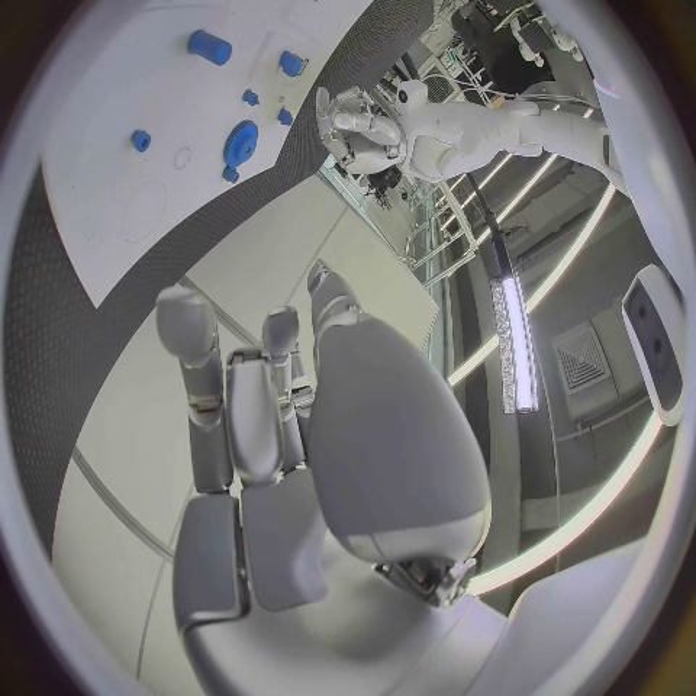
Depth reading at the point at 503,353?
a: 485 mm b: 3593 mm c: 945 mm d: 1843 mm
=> a
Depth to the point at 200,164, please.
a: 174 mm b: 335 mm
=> a
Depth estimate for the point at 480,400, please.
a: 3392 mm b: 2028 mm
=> b
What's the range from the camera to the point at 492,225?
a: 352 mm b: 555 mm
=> b
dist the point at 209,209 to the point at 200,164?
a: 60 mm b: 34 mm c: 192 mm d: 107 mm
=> d
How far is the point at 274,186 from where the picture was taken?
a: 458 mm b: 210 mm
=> a
